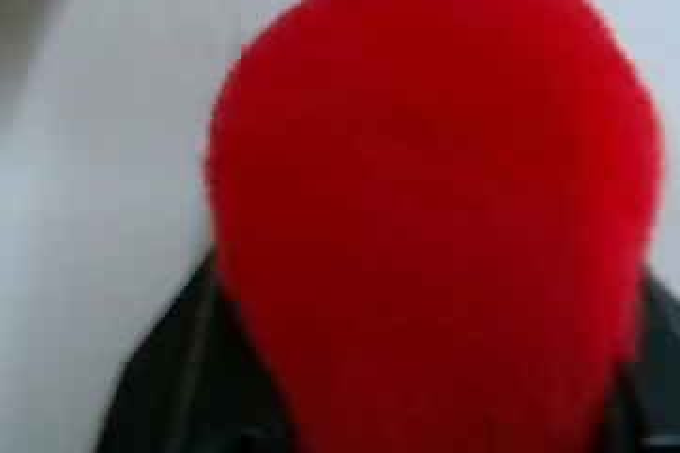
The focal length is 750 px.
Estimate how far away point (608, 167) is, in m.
0.063
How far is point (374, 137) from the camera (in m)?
0.062
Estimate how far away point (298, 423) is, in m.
0.061
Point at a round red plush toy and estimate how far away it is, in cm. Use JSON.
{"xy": [434, 154], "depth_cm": 6.1}
